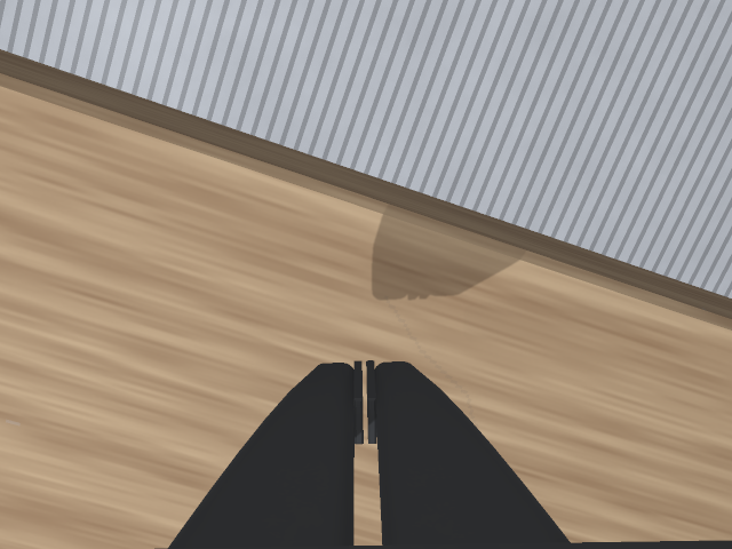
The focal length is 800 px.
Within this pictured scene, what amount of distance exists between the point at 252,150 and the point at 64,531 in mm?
99

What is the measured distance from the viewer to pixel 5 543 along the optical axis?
0.605ft

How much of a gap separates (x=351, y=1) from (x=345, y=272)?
710 mm

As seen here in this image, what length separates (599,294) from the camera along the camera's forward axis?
0.175 metres

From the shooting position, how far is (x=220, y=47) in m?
0.827

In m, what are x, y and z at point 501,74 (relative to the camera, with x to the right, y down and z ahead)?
(0.144, -0.213, 0.857)

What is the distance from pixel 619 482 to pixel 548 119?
2.403 ft

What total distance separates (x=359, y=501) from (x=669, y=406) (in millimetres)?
75

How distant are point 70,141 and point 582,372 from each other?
120 millimetres

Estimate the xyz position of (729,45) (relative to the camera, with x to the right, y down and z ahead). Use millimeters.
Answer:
(388, -245, 864)

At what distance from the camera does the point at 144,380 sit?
17.4cm

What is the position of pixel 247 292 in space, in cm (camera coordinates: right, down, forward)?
(-2.5, 0.4, 16.9)

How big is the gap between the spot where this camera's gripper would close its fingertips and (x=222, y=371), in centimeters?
3.9

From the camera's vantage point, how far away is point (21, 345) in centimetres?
16.9

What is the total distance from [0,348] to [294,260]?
66mm

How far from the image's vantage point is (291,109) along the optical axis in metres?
0.852

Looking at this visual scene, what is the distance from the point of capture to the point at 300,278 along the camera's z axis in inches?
6.64

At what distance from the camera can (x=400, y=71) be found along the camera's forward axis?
84.8 centimetres

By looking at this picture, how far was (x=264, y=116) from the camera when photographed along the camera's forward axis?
0.852 meters
